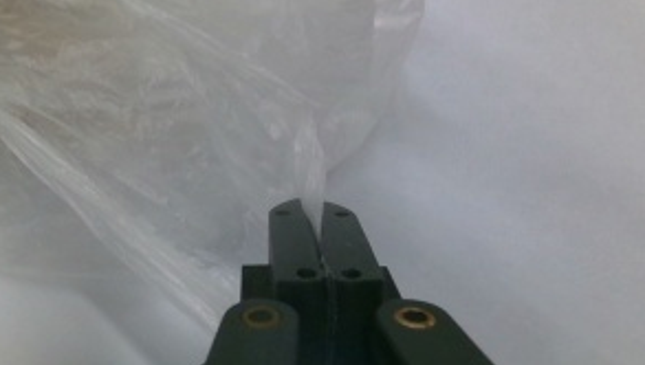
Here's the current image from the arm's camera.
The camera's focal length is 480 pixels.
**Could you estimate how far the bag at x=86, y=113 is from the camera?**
about 17.1cm

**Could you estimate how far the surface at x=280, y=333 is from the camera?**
about 6.5cm

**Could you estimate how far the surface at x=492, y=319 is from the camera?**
about 14.3cm

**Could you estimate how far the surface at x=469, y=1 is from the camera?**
about 23.0cm

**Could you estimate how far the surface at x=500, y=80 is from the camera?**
about 20.1cm

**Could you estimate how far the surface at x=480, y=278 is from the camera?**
about 15.0cm

